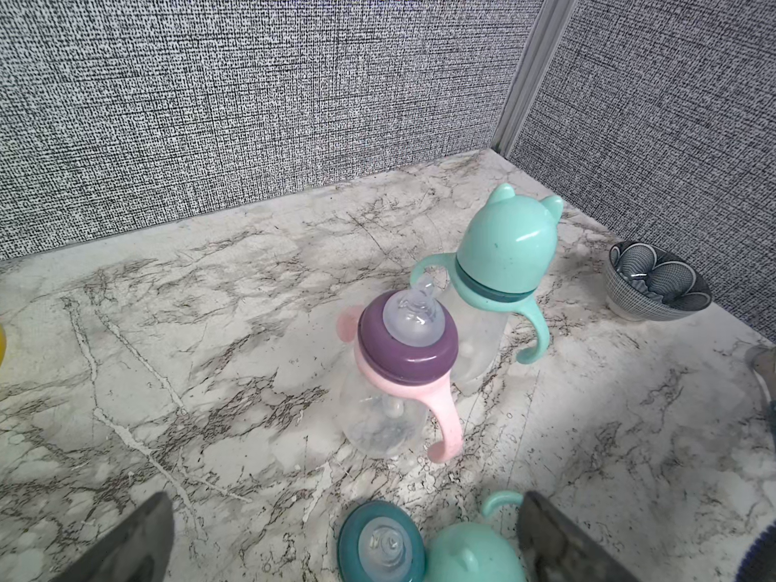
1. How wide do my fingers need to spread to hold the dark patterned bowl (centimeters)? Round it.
About 12 cm.
